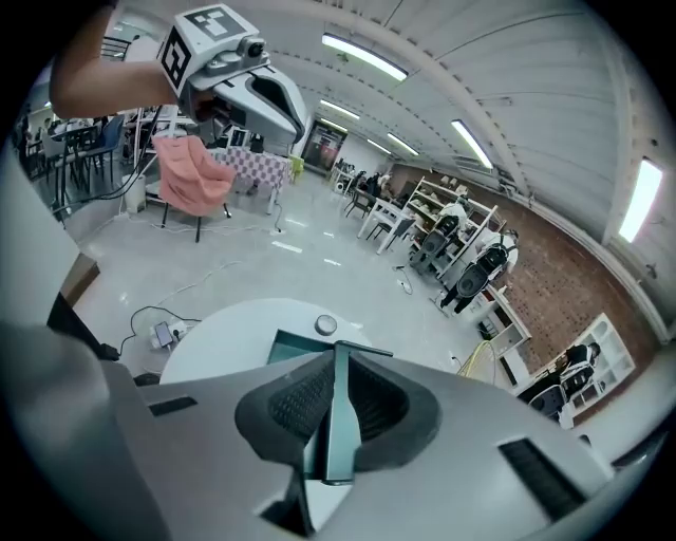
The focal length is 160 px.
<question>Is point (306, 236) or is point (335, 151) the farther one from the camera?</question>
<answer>Point (335, 151).</answer>
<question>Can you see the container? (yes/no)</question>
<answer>Yes.</answer>
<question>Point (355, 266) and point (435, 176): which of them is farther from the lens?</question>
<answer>Point (435, 176).</answer>
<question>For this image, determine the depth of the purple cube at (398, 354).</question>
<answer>Not in view.</answer>
